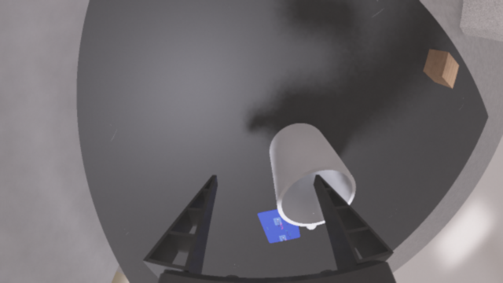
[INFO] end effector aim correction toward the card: Right 0.03 m, then down 0.15 m
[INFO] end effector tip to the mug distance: 0.03 m
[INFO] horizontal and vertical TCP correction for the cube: Right 0.21 m, then up 0.11 m
